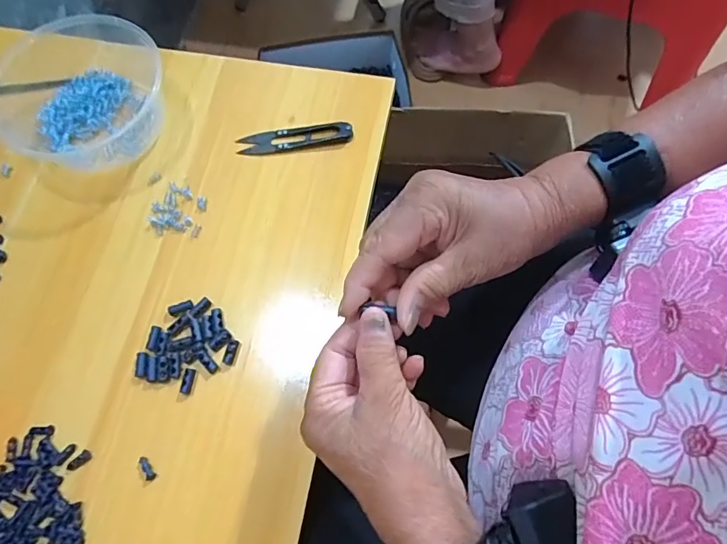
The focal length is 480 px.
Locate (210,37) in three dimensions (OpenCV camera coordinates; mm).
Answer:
(-373, -571, 1167)

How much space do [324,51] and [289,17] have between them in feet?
1.226

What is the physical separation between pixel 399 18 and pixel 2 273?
3.428 feet

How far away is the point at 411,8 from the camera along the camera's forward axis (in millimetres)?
1116

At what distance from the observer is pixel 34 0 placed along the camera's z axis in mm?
730

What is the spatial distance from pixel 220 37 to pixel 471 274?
1.155 m

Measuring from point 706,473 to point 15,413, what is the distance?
0.423 meters

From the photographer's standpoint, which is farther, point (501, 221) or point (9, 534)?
point (9, 534)

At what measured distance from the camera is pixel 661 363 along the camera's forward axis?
19.8 cm

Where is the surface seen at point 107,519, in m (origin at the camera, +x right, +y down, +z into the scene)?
(-0.176, 0.170, 0.329)

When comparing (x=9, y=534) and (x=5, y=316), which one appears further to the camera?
(x=5, y=316)

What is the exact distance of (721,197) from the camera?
0.200 metres

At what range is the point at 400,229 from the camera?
0.264 metres

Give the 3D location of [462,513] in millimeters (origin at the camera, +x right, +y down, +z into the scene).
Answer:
(50, 121, 241)

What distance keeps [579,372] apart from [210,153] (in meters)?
0.345

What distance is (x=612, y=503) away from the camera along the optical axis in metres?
0.194

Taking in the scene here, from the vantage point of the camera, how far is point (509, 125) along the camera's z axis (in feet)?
2.502

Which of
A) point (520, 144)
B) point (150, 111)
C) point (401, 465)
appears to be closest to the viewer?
point (401, 465)

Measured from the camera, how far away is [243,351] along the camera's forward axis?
36.7 cm

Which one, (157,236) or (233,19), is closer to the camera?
(157,236)

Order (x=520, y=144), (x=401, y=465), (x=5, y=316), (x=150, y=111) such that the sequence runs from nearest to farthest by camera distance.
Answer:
1. (x=401, y=465)
2. (x=5, y=316)
3. (x=150, y=111)
4. (x=520, y=144)

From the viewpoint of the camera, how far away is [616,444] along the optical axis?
201 millimetres

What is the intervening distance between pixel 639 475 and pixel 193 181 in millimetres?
380
